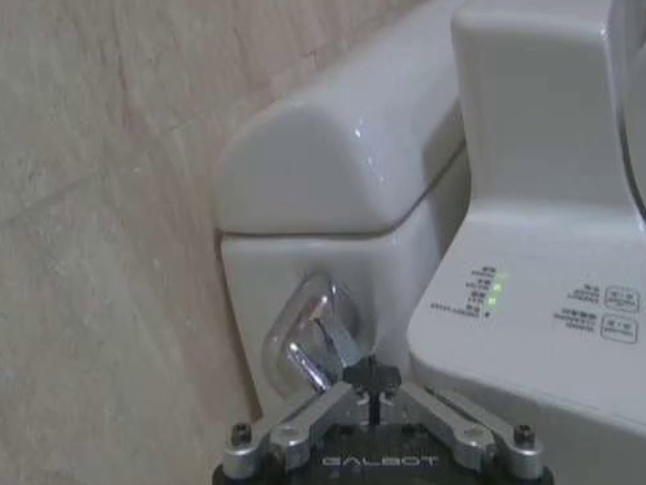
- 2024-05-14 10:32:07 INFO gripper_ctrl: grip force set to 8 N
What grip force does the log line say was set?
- 8 N
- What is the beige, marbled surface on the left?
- A tiled wall
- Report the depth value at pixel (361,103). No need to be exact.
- 261 millimetres
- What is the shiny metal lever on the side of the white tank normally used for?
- It is used to flush the toilet.
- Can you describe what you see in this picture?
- A gripper is reaching toward a chrome lever on a white toilet tank, next to a white electronic seat with green lights and a beige tiled wall.
